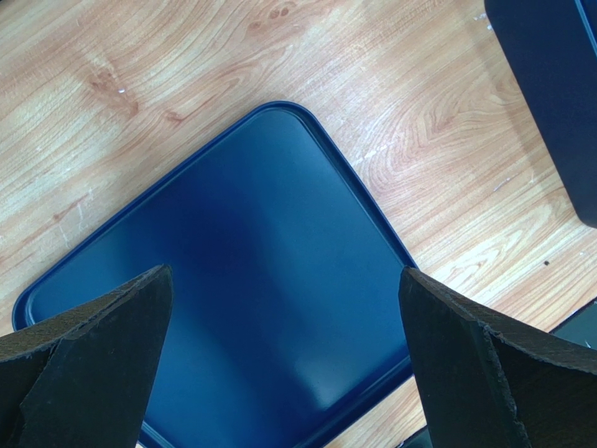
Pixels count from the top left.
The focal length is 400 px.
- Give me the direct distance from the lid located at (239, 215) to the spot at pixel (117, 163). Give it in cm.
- approx 6.6 centimeters
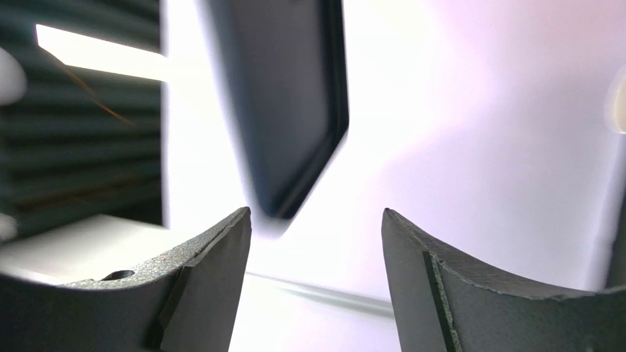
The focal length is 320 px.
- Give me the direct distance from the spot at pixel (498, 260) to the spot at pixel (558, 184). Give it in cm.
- approx 18.1 centimeters
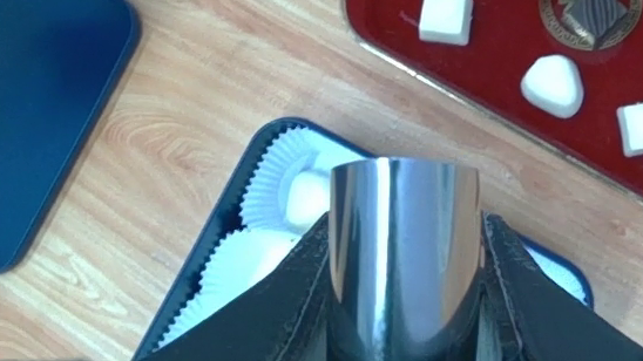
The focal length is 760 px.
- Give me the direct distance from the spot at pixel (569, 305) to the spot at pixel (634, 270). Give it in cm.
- approx 31.8 centimeters
